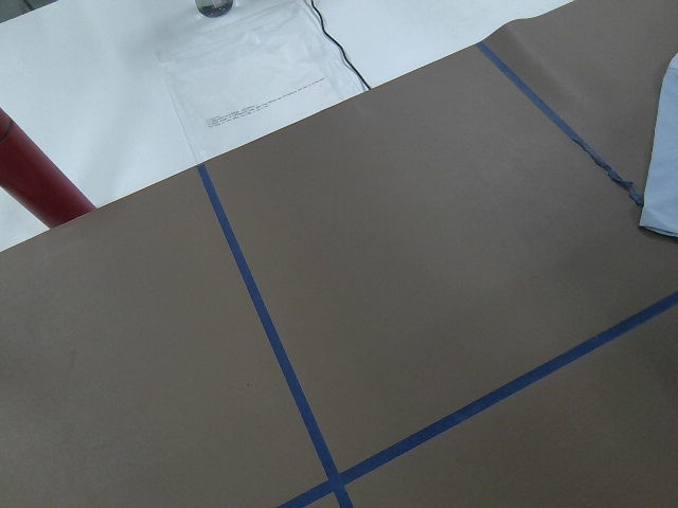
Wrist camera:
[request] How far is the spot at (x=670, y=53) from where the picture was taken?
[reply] Close to 61.1 cm.
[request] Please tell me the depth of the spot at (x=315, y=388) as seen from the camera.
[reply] Its depth is about 45.8 cm.
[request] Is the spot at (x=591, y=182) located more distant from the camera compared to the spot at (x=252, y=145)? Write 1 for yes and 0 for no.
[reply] 0
